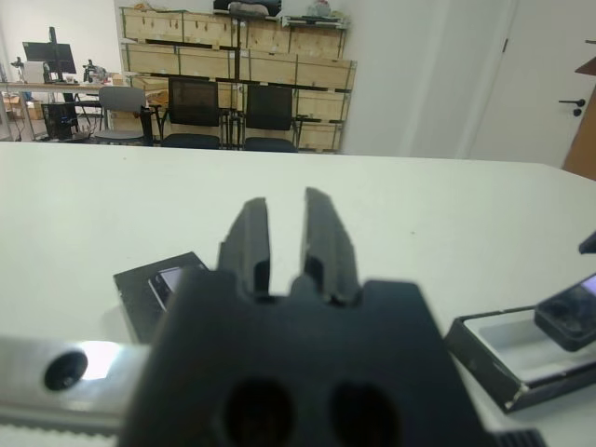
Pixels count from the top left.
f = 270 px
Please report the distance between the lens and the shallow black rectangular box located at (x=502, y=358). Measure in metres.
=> approximately 0.16 m
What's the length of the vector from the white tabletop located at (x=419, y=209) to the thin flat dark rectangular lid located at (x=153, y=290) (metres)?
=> approximately 0.38 m
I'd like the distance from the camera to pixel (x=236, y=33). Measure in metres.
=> approximately 2.32 m
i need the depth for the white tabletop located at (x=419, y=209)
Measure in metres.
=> approximately 0.42 m
